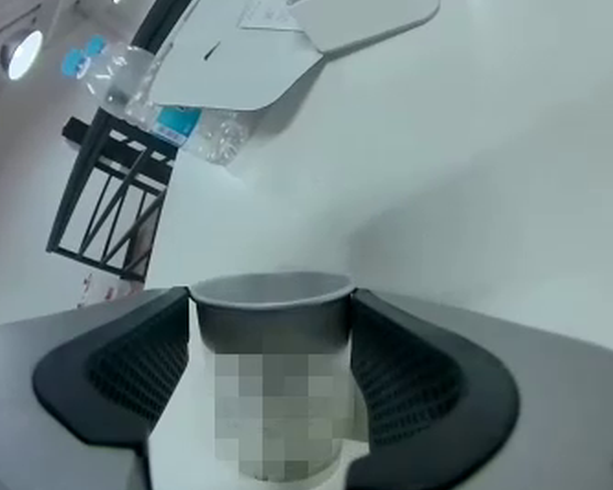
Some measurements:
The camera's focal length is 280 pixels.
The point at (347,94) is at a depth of 0.206 m.
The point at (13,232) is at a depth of 2.152 m.
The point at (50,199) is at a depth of 2.550 m.
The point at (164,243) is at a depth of 0.391 m.
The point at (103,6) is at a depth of 3.175 m.
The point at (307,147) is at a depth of 0.224 m.
